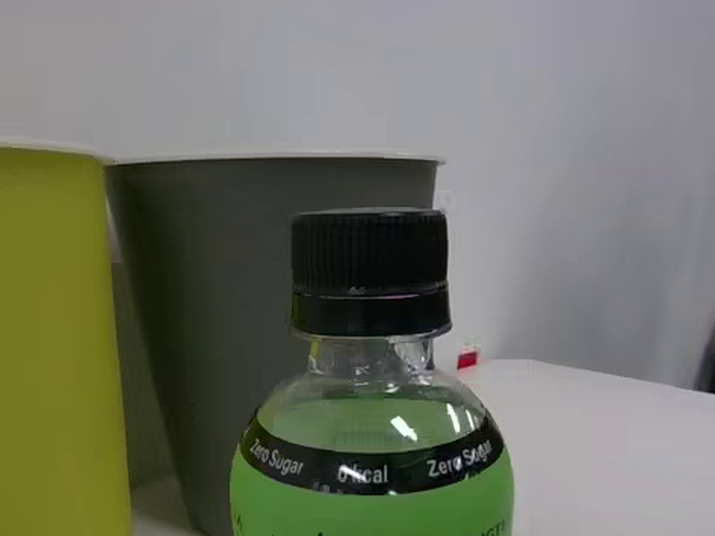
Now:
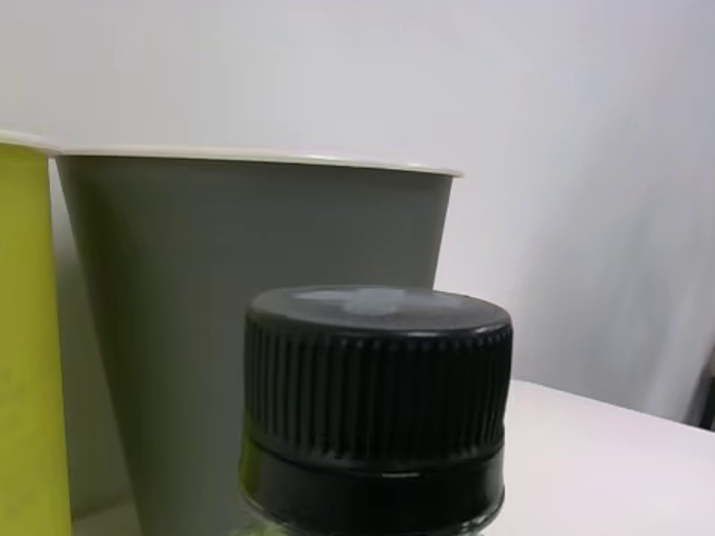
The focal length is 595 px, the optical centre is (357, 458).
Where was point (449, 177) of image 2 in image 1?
[433, 163]
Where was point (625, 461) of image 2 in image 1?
[620, 420]
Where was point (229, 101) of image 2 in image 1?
[237, 114]
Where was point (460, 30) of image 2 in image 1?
[442, 34]
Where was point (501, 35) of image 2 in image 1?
[480, 35]
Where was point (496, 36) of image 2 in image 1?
[476, 37]
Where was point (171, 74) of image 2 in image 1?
[187, 93]
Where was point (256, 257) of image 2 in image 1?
[273, 238]
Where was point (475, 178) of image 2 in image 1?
[465, 169]
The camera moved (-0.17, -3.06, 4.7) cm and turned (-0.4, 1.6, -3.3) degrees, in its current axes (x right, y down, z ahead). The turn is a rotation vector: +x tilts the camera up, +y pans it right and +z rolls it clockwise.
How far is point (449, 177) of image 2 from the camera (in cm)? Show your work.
Same point in image 1: (433, 163)
Lens distortion: small
Corrected for the turn = (433, 163) rotated by (0.4, -1.6, 3.3) degrees = (433, 163)
Shift in x = 433 − 449 = -16 px
Pixels from centre = 433 − 357 = 76 px
Depth = (focal length × move right − pixels from centre × move ahead) ÷ shift = (595 × (-0.17) − 76 × 4.7) ÷ (-16) = (-101.15 − 357.2) ÷ (-16) = -458.35 ÷ (-16) = 28.6 cm
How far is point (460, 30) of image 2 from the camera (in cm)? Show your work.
Same point in image 1: (442, 34)
Lens distortion: small
Corrected for the turn = (442, 34) rotated by (0.4, -1.6, 3.3) degrees = (450, 35)
Shift in x = 450 − 460 = -10 px
Pixels from centre = 450 − 357 = 93 px
Depth = (focal length × move right − pixels from centre × move ahead) ÷ shift = (595 × (-0.17) − 93 × 4.7) ÷ (-10) = (-101.15 − 437.1) ÷ (-10) = -538.25 ÷ (-10) = 53.8 cm
